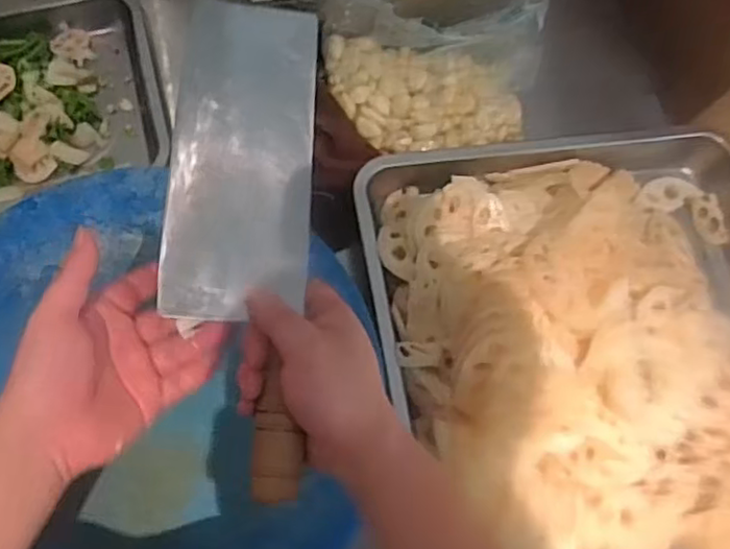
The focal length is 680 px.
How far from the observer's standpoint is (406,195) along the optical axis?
2.348 feet

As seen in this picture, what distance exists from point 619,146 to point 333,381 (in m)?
0.485

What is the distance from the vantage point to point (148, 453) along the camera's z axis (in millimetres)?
541

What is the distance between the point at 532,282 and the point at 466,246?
6.7cm

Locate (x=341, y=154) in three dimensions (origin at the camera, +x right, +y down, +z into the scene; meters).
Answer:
(-0.026, -0.124, 0.707)

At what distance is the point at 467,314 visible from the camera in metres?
0.610

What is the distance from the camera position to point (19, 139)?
68.2cm

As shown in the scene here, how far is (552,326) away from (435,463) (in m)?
0.265

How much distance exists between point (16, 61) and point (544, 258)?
1.983 feet

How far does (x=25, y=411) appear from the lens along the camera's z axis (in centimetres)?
34.4

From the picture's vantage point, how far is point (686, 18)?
806 millimetres

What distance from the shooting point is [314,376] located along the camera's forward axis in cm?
39.3

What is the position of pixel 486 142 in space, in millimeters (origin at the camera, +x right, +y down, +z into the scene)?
(121, -135, 716)

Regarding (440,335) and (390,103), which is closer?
(440,335)

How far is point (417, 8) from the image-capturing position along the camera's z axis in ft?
2.302

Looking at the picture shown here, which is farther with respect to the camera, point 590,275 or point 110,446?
point 590,275

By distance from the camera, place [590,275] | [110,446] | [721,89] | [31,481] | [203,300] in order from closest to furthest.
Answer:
[31,481] < [110,446] < [203,300] < [590,275] < [721,89]

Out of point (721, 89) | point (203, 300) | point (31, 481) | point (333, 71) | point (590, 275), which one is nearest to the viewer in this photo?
point (31, 481)

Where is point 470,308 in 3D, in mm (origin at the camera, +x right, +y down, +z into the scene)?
(89, 29, 611)

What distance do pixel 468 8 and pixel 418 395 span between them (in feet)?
1.317

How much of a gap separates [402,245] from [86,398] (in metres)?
0.359

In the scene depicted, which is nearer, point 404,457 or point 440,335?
point 404,457

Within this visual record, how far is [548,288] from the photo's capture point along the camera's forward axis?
0.606m
